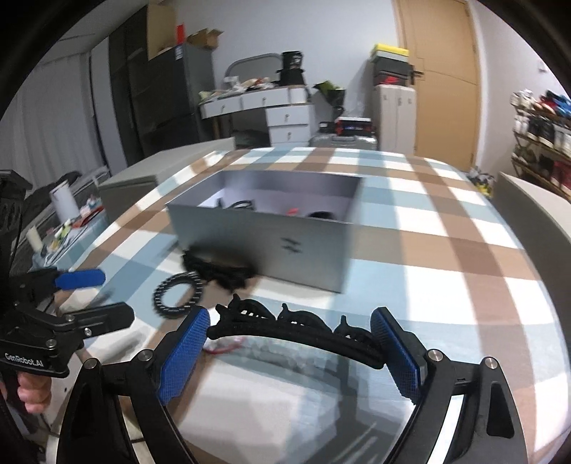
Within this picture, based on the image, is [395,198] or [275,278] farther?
[395,198]

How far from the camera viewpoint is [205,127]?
1.77 meters

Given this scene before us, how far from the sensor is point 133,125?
1.77 metres

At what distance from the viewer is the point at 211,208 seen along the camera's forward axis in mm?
172

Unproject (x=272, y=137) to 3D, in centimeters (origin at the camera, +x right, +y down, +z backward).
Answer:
(-16.1, -91.7, -165.8)

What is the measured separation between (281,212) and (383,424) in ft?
0.78

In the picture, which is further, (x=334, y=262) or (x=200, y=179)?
(x=200, y=179)

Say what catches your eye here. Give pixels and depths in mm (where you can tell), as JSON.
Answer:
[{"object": "long black toothed hair clip", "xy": [296, 331], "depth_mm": 98}, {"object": "black spiral hair tie", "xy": [177, 292]}, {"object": "grey open box", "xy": [264, 235], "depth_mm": 166}, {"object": "grey cabinet", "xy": [142, 182], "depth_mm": 435}, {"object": "shoe rack", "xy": [542, 120]}]

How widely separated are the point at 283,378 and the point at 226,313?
0.183 feet

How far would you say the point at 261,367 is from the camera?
0.13m

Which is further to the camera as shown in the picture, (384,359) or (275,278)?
(275,278)

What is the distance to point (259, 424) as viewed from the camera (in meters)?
0.10

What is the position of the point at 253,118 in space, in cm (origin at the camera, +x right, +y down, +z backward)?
(-38.8, -130.9, -193.2)

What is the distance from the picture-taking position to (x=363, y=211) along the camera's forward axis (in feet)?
0.91

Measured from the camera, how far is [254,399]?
10.9cm

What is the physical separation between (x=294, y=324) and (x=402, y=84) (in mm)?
1898

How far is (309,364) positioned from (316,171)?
1.222ft

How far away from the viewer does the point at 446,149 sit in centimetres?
167.3
